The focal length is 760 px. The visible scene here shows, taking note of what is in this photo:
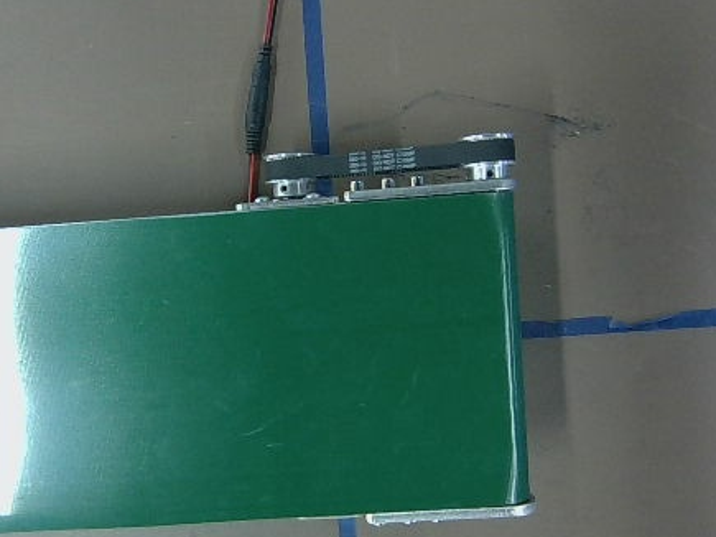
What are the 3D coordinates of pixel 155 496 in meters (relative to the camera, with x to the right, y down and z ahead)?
(-0.098, 0.111, 0.363)

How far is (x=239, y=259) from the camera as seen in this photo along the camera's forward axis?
1.187 ft

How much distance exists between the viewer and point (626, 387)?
43.5 cm

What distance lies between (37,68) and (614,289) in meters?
0.346

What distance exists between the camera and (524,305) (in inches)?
16.96

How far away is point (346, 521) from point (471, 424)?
115 millimetres

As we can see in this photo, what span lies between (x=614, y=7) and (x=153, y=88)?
256mm

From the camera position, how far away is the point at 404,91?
42.4cm

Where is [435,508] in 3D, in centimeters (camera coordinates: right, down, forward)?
(3.7, 11.5, 36.6)

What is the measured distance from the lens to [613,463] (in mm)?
437

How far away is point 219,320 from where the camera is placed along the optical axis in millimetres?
363

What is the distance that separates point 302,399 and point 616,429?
18.8 centimetres

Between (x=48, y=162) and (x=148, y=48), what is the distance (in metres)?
0.085

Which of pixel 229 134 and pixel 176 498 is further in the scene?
pixel 229 134

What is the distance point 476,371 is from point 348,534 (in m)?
0.139

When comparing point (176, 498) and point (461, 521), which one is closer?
point (176, 498)

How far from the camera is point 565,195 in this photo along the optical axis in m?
0.428

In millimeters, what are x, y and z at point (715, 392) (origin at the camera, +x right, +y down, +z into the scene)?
(199, 70, 436)

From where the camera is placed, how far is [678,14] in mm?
425

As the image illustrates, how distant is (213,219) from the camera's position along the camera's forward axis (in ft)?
1.182

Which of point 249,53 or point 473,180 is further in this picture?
point 249,53
